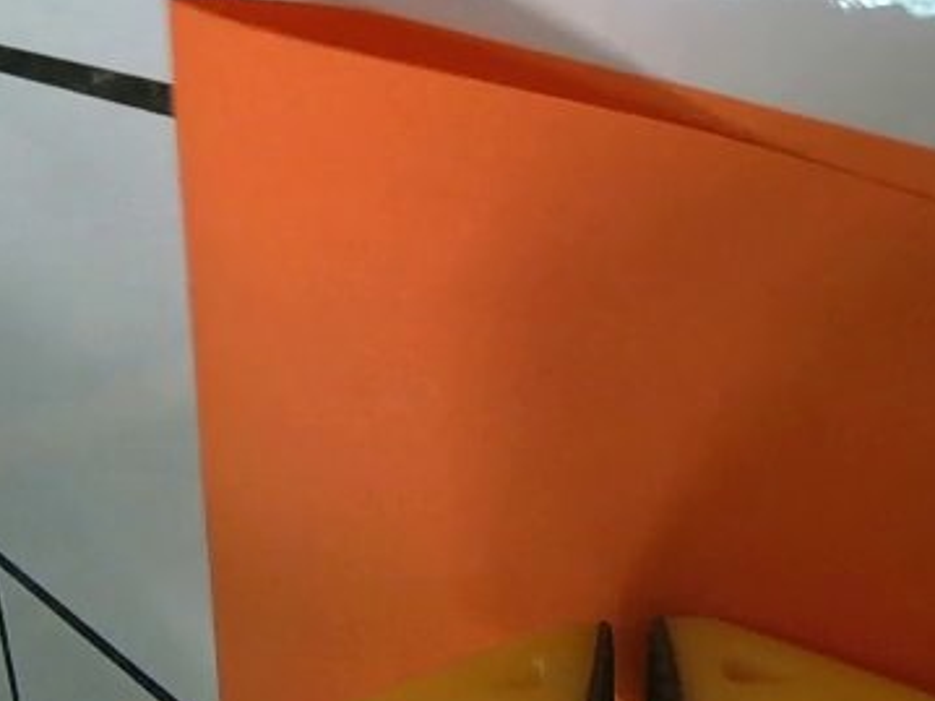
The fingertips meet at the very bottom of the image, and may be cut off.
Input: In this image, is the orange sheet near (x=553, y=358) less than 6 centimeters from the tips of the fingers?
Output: yes
